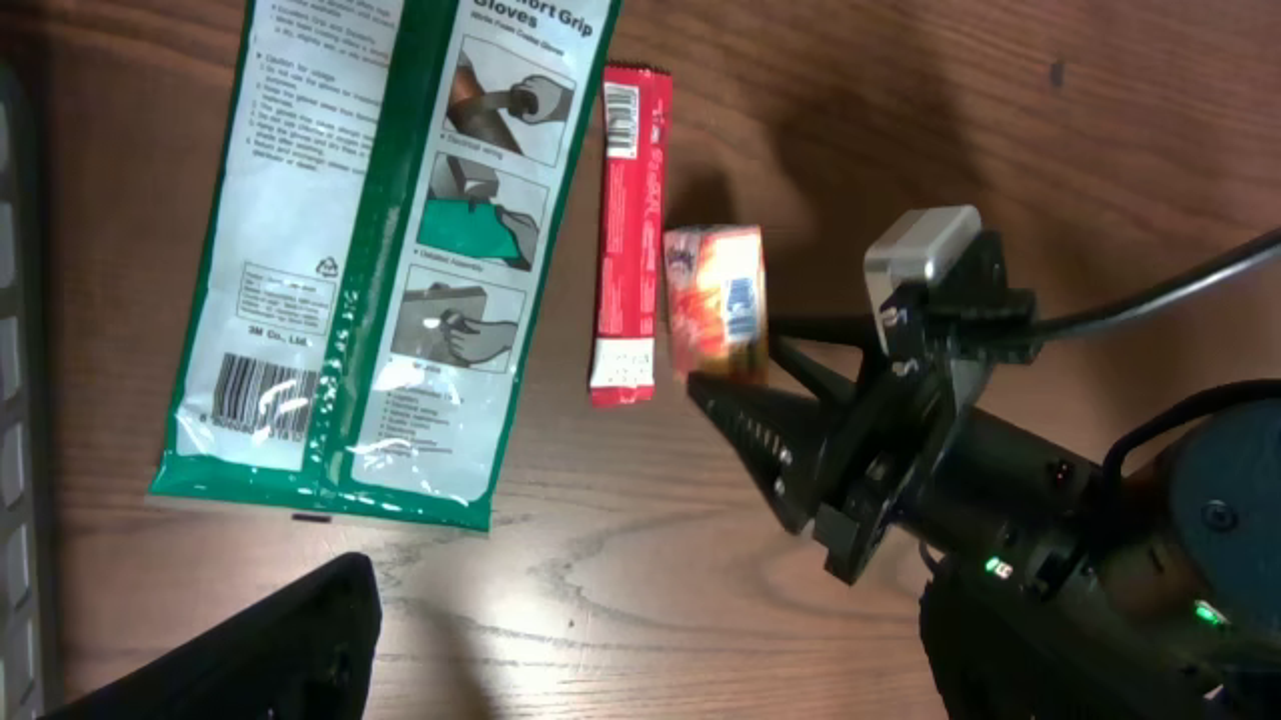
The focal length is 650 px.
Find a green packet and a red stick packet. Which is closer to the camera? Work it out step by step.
Green packet: pixel (407, 127), depth ≈ 26.0 cm
Red stick packet: pixel (637, 87), depth ≈ 29.3 cm
Compare the depths: 26.0 < 29.3
Closer: green packet
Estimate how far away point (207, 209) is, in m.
0.258
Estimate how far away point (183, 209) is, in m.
0.256
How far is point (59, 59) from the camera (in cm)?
23.5
